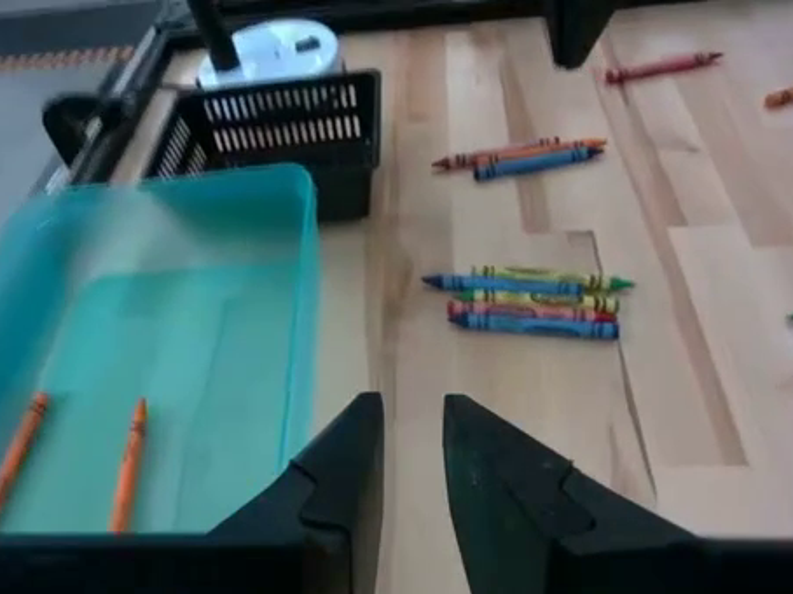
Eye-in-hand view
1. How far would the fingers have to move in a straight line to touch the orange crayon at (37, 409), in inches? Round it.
11
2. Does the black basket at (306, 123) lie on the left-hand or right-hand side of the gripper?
left
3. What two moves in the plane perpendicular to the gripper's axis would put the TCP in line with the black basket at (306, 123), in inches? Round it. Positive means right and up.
[-2, 2]
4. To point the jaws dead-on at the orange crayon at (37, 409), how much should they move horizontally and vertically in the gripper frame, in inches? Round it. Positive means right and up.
[-8, -4]
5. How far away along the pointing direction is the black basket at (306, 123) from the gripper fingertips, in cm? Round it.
36
